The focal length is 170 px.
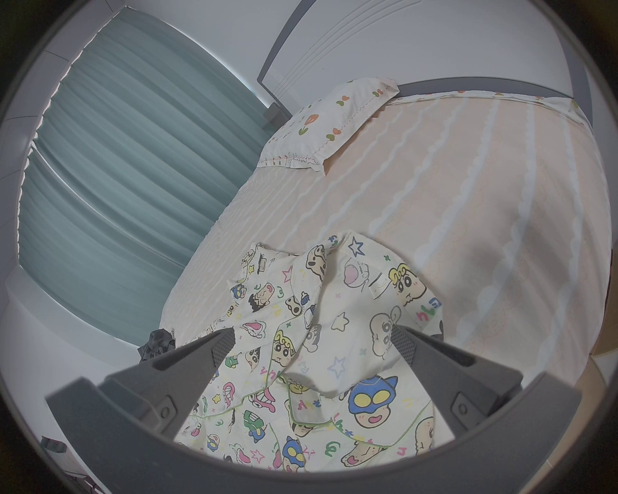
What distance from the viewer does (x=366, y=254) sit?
185 millimetres

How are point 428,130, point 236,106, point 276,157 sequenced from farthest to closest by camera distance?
point 236,106 → point 276,157 → point 428,130

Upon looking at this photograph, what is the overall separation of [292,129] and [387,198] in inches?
22.54

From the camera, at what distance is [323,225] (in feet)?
0.952

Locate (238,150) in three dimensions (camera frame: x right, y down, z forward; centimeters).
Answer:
(-61.5, -84.9, 126.5)

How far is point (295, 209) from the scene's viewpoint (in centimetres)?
38.9

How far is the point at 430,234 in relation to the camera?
16.1 cm

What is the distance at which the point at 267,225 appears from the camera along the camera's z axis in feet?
1.478

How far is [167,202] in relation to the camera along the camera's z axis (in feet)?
3.724

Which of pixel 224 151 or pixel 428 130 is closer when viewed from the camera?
pixel 428 130

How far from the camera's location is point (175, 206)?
1181mm

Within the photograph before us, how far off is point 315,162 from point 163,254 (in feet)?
5.561

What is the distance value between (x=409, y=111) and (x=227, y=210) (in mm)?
1066

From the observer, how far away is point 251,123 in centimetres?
121.2

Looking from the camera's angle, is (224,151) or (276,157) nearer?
(276,157)

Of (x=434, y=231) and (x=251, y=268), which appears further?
(x=251, y=268)

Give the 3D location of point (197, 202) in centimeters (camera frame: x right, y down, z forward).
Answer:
(-97.5, -39.7, 126.7)

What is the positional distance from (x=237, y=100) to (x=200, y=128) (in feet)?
1.281

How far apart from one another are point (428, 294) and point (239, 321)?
0.973 ft

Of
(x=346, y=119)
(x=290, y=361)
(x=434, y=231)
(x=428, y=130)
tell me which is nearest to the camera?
(x=434, y=231)

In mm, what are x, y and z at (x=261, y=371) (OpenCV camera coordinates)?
(-65, 171, 192)

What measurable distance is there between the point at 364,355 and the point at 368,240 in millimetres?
121

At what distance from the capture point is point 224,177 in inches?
51.21
